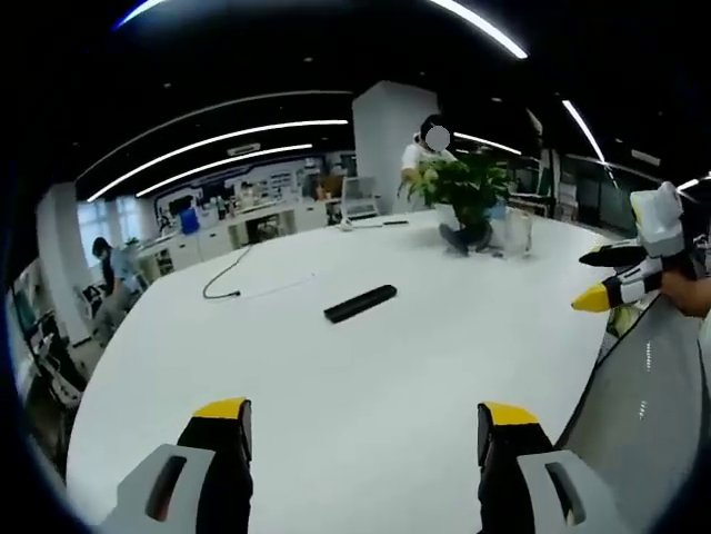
Along the camera's viewing axis, the surface at (469, 211) is 669 millimetres out.
Between the surface at (496, 334) and the surface at (297, 213), the lens is nearest to the surface at (496, 334).
The actual distance between the surface at (507, 314) and the surface at (297, 213) is close to 2465 millimetres.
Of the surface at (311, 415) and the surface at (206, 337), the camera is farther from the surface at (206, 337).
The camera sees the surface at (180, 218) at a depth of 2165 millimetres.
Seen from the camera, the surface at (507, 314) lies at a depth of 364 millimetres.
